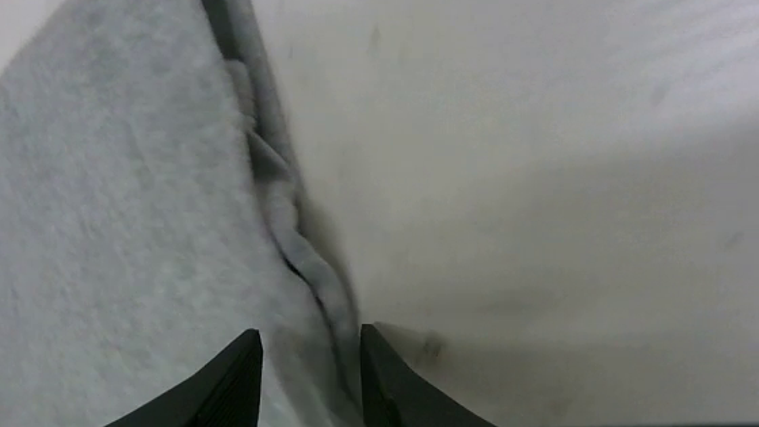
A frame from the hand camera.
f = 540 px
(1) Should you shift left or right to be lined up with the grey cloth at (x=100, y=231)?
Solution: left
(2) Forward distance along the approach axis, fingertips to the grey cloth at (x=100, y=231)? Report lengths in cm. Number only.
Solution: 7.4
